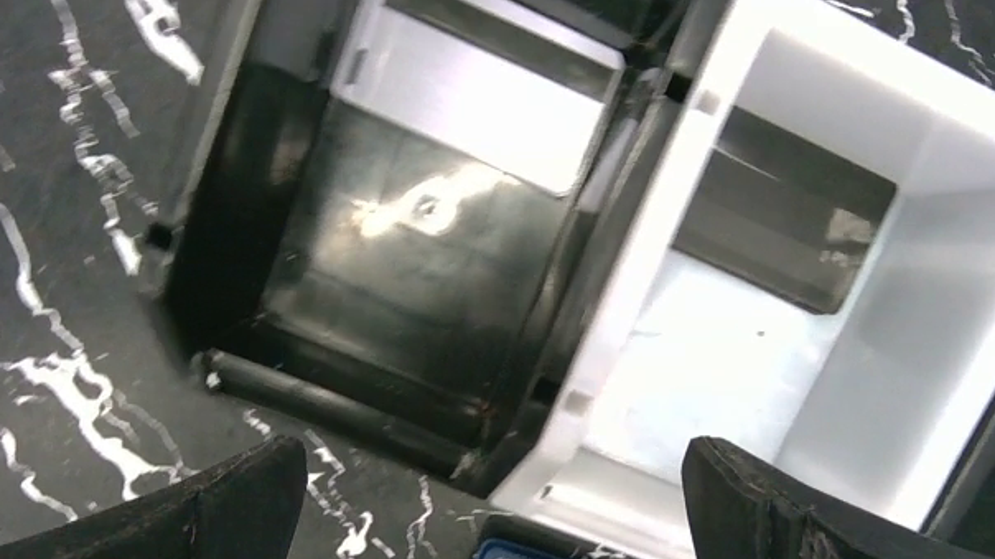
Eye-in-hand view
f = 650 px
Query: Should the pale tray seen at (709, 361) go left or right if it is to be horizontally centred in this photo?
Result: left
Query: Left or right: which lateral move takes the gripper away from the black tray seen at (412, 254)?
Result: right
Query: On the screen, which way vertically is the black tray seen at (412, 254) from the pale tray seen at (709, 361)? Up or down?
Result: up
